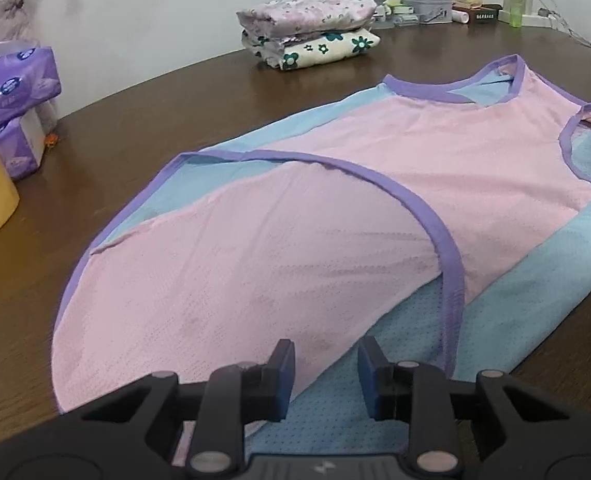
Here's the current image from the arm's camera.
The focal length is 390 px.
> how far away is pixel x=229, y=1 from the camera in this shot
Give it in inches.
It's roughly 24 inches from the lens.
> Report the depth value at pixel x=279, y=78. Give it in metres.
That's 0.48 metres.
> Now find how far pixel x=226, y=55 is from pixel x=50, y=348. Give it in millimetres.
602 millimetres
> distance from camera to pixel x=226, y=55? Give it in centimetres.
Estimated at 64 centimetres.
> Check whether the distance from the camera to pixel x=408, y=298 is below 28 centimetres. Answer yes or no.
yes
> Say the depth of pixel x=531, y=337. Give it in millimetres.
158 millimetres, roughly.
